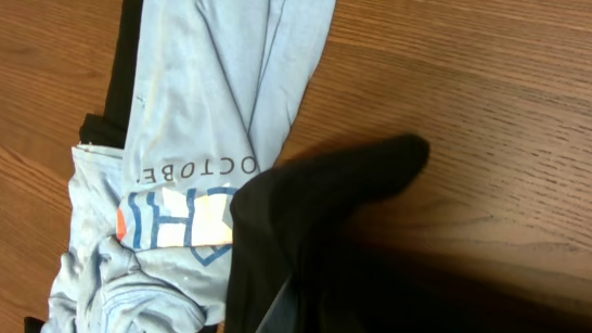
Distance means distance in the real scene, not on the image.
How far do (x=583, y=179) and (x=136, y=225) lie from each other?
344 mm

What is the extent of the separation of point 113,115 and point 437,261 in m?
0.321

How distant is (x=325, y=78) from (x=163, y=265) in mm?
205

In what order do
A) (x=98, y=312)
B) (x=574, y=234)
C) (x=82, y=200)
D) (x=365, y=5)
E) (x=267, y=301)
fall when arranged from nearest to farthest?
(x=574, y=234)
(x=365, y=5)
(x=267, y=301)
(x=98, y=312)
(x=82, y=200)

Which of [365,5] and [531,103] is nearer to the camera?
[531,103]

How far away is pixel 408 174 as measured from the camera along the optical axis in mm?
258

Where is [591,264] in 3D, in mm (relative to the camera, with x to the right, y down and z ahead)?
(192, 63, 216)

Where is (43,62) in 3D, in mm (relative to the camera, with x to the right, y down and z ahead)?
(-281, -116, 405)

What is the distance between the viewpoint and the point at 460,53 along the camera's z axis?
244 millimetres

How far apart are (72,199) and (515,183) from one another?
15.96 inches

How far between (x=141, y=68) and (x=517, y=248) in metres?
0.336

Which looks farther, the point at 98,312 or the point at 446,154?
the point at 98,312

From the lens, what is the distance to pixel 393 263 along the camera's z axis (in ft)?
0.864

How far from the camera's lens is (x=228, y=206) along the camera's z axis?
0.298 meters

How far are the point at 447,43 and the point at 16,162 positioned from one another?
1.568 feet

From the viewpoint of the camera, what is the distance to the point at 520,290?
0.232 metres

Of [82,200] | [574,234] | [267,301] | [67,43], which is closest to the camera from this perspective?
[574,234]

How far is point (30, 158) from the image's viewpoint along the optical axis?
1.368ft

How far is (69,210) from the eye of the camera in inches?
15.49

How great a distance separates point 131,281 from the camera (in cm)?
30.4

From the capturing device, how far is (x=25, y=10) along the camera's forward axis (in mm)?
415

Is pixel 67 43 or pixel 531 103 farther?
pixel 67 43

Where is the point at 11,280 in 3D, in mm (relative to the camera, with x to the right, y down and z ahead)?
(-338, 136, 434)
